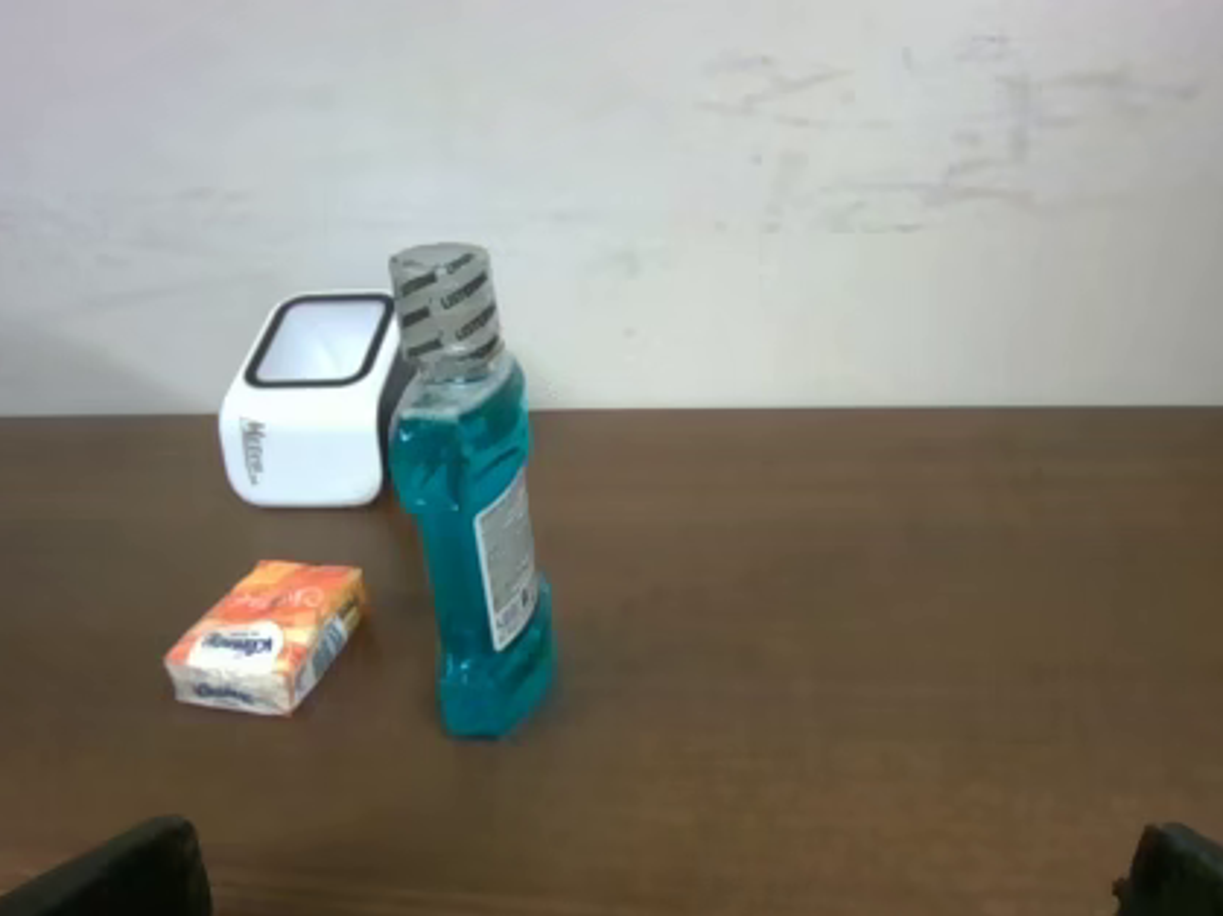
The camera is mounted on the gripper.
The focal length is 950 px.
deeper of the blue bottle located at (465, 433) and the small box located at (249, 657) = small box
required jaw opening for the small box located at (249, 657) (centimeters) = 7.8
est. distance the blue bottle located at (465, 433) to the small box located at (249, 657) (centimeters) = 15.3
